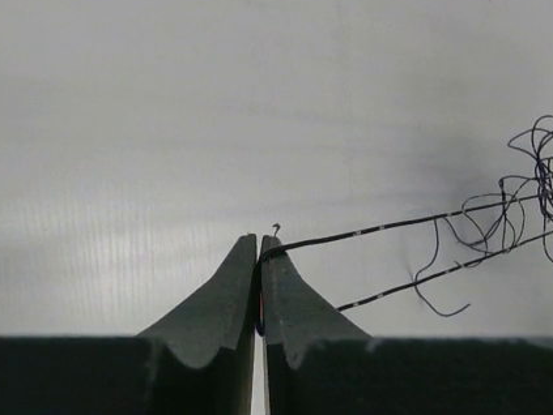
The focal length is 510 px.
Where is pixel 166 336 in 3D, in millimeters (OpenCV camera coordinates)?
(-17, 19, 76)

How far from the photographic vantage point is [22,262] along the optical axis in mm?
312

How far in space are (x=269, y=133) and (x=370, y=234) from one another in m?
0.126

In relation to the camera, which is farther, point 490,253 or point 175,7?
point 490,253

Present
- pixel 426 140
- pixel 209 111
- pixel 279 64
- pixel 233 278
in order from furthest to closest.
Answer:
pixel 426 140 → pixel 279 64 → pixel 209 111 → pixel 233 278

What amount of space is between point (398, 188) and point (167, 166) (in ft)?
0.701

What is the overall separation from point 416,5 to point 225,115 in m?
0.242

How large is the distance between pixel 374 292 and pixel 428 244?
76mm

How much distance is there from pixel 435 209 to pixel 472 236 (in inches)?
2.15

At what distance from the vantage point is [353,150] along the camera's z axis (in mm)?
443

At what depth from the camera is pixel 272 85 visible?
0.409m

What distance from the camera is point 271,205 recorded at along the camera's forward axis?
40.0 centimetres

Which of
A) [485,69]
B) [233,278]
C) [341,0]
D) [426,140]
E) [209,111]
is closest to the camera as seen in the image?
[233,278]

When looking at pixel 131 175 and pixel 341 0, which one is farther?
pixel 341 0

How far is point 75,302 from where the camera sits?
326mm

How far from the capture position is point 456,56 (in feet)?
1.690

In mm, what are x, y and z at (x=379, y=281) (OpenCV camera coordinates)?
(87, 64, 446)

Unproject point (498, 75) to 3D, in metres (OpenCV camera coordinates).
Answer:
(0.236, -0.142, 0.545)

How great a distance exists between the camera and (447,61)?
0.508 metres

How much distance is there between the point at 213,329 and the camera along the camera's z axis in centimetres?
7.9

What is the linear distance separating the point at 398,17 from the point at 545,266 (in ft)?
1.024

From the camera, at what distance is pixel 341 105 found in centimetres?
44.0

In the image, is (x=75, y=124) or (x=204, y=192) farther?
(x=204, y=192)
